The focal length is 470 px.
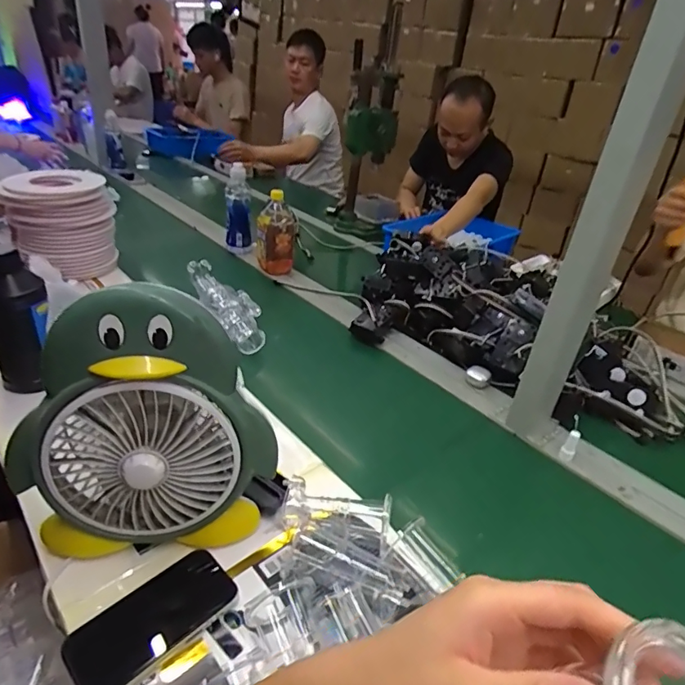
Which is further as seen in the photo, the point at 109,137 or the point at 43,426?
the point at 109,137

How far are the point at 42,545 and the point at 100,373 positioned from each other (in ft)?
0.74

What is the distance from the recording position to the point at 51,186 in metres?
0.98

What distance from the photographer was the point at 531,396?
73.3 cm

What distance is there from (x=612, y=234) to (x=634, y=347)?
1.629ft

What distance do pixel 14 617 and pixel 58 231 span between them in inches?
29.02

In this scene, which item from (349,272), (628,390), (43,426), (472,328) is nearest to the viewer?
(43,426)

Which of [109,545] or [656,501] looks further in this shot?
[656,501]

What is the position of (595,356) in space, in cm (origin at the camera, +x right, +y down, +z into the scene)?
(47.4, 2.7, 88.4)

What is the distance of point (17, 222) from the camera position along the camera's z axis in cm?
97.4

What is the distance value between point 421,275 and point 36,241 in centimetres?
84.2

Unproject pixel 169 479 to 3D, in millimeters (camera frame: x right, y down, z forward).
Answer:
(-176, 139, 480)

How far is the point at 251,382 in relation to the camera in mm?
1003

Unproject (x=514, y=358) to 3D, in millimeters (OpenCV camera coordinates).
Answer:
(326, 30, 894)

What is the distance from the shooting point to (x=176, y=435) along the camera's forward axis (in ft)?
1.54

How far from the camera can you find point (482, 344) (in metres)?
0.94

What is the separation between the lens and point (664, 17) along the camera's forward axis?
0.49 meters

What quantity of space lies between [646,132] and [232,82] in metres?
2.48

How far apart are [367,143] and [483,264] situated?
668mm

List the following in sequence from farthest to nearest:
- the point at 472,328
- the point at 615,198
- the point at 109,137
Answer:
the point at 109,137
the point at 472,328
the point at 615,198

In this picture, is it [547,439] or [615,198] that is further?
[547,439]

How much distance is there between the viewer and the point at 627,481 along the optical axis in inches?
28.72

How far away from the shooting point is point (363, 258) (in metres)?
1.55
